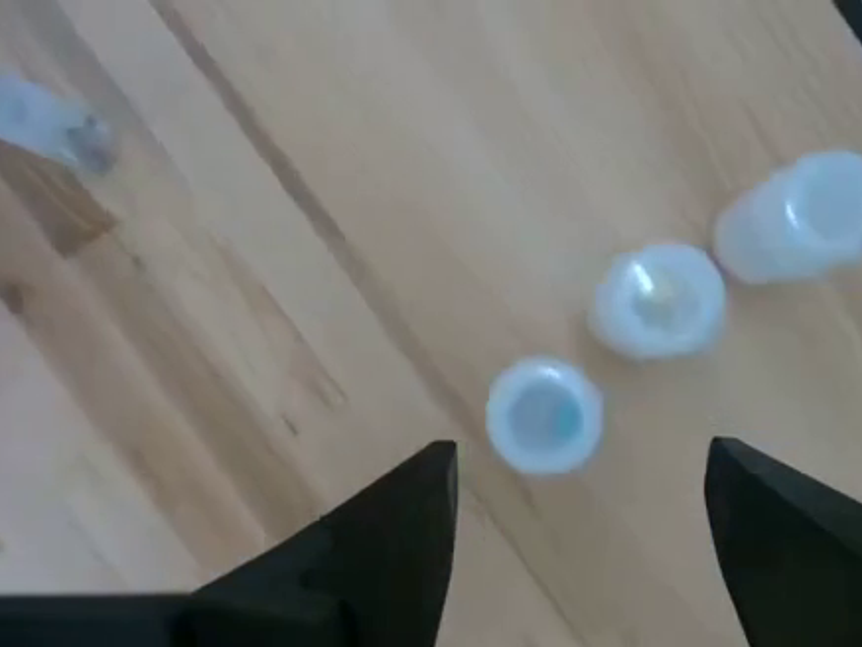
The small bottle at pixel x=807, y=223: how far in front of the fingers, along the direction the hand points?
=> roughly 94mm
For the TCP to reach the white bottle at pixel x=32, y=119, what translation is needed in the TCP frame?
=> left 255mm, then up 57mm, then forward 243mm
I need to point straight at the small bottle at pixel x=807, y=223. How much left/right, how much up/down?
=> right 74mm, then up 27mm
